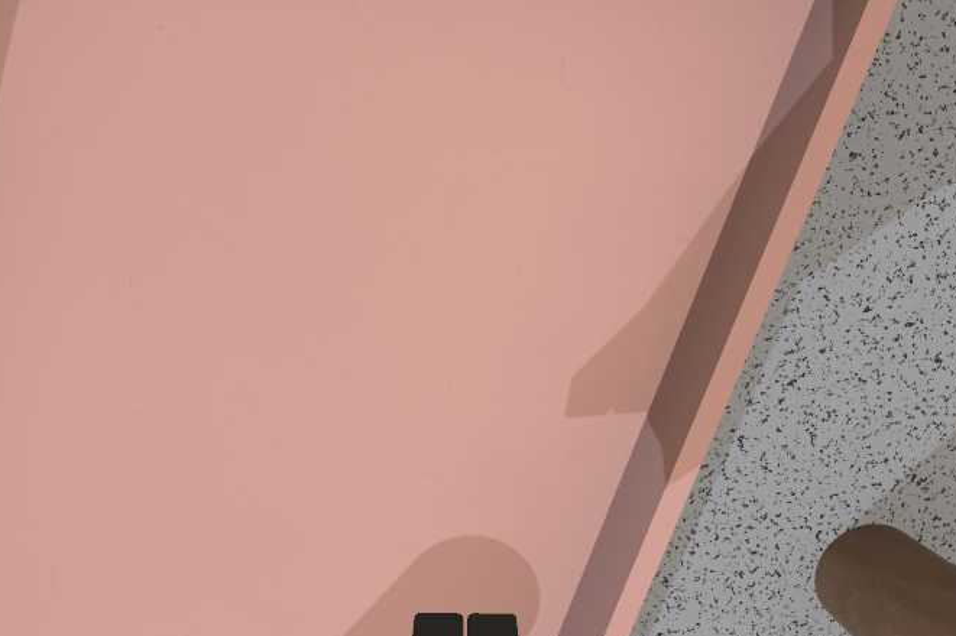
[request] Vertical offset of the tray @ [304, 301] w.r.t. gripper axis, gripper frame.
[reply] 5.4cm up
[request] Vertical offset of the surface at [758, 110] w.r.t. gripper axis, gripper frame.
[reply] 9.3cm up
[request] Vertical offset of the surface at [114, 422] w.r.t. gripper axis, gripper frame.
[reply] 2.8cm up
